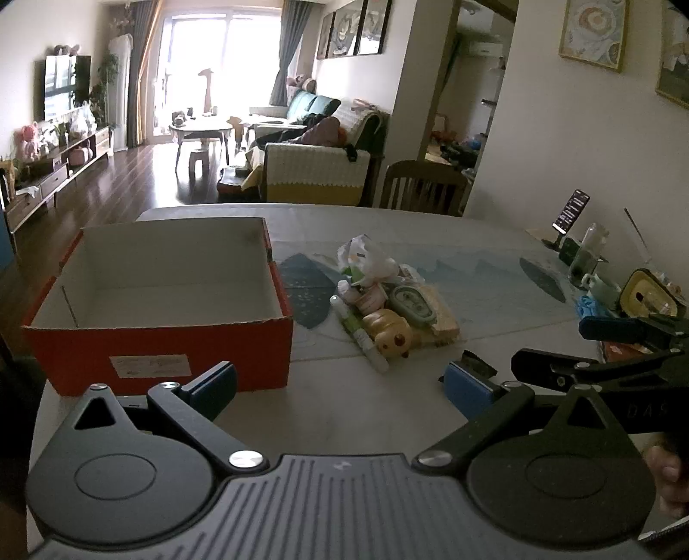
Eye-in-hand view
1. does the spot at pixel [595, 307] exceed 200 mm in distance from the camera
Yes.
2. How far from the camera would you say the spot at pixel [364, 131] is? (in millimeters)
That's 2089 mm.
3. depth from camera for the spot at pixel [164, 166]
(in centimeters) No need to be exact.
It's roughly 314 cm from the lens.
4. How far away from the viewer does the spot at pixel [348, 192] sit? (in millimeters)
About 2182 mm.
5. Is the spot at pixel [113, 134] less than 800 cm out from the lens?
Yes.
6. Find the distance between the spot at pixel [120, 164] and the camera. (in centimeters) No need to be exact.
306 cm from the camera.
